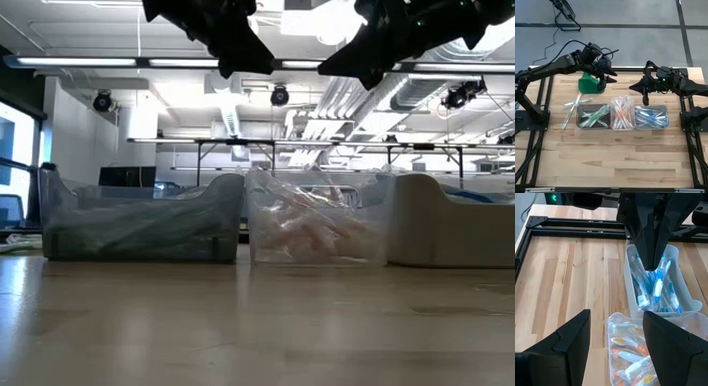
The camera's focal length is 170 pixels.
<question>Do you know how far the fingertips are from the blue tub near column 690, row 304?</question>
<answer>The separation between the fingertips and the blue tub near column 690, row 304 measures 33.1 cm.</answer>
